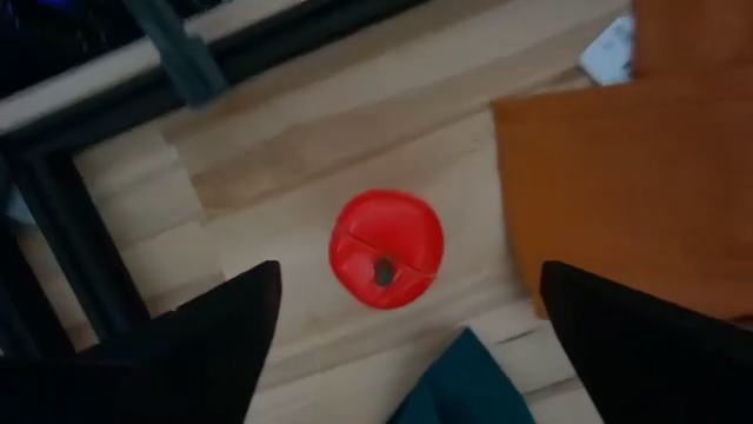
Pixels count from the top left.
Question: Check whether the width of the red toy fruit is under 30 millimetres. Answer yes or no.
Answer: no

Question: Camera distance of the red toy fruit? Give it in millimetres. Say it as you would aloud.
Answer: one hundred seventy-one millimetres

